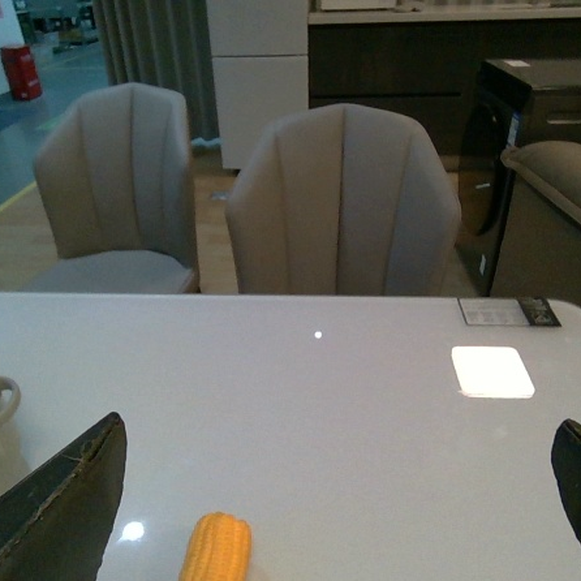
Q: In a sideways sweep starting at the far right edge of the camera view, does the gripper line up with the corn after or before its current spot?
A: after
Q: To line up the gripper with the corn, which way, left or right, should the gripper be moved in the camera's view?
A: left
